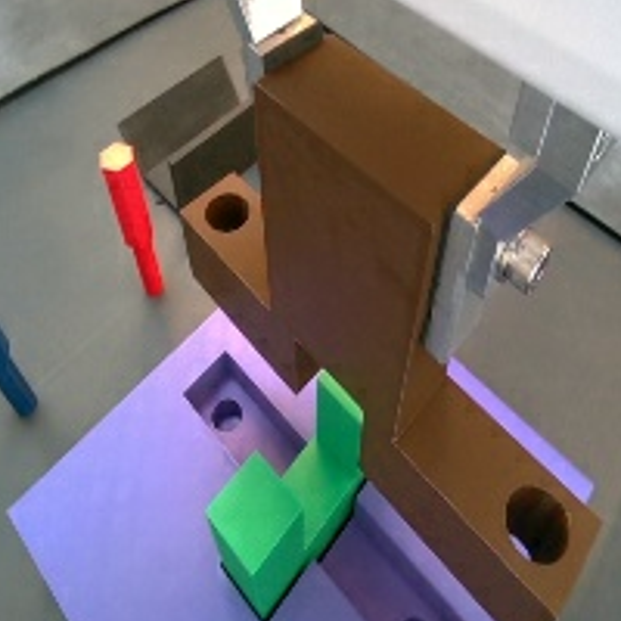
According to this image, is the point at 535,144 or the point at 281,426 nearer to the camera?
the point at 535,144

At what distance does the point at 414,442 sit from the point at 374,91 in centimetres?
9.1

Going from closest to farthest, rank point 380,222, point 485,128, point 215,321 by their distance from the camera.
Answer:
point 380,222 → point 215,321 → point 485,128

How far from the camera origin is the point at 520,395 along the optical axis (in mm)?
356

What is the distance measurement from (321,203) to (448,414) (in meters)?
0.08

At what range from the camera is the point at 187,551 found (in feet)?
0.82

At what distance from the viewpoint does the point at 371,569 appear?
266 millimetres

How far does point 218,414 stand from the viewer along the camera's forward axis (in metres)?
0.32

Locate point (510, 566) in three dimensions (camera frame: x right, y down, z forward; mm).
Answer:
(64, 62, 150)

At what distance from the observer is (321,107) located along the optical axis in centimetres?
14.0

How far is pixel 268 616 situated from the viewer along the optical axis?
23.9 cm

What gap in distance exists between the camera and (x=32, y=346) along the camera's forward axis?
377mm

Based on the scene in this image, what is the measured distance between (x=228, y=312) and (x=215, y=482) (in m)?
0.08

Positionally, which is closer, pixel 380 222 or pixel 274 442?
pixel 380 222

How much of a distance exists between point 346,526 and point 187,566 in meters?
0.09

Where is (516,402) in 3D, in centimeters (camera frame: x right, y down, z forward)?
(15.4, 5.1, 35.4)

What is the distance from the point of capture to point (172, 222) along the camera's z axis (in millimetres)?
440

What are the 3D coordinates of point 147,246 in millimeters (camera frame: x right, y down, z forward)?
(-121, -35, 369)

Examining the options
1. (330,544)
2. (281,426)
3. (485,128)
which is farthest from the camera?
(485,128)

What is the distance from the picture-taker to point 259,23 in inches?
5.82

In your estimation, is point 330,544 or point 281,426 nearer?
point 330,544

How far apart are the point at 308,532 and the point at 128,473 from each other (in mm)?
105

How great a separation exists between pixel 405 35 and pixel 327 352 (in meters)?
0.44
